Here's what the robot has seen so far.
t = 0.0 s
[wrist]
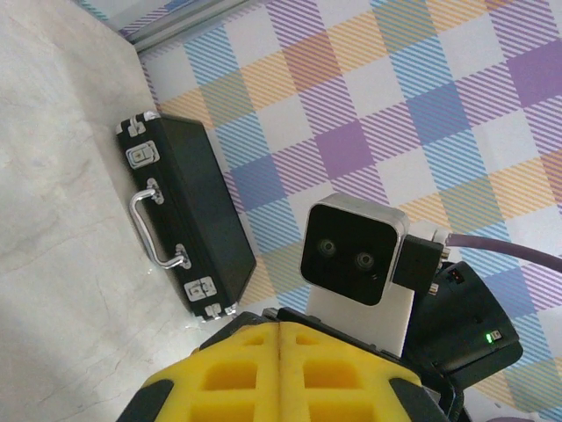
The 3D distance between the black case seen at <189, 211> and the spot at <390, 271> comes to 35.5 centimeters.
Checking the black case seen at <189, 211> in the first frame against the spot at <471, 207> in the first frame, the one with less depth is the black case seen at <189, 211> in the first frame.
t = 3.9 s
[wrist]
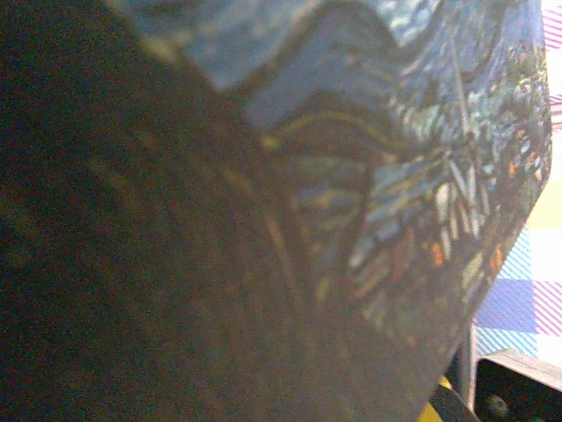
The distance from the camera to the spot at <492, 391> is 16.5 centimeters.
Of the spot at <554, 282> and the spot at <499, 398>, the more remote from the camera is the spot at <554, 282>.
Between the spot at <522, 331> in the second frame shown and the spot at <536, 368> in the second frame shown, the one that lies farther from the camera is the spot at <522, 331> in the second frame shown.
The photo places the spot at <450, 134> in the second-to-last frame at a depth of 61.6 centimeters.
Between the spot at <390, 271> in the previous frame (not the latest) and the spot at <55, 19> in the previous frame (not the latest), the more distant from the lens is the spot at <55, 19> in the previous frame (not the latest).
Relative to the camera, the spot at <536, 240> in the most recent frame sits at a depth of 60.0 centimeters.
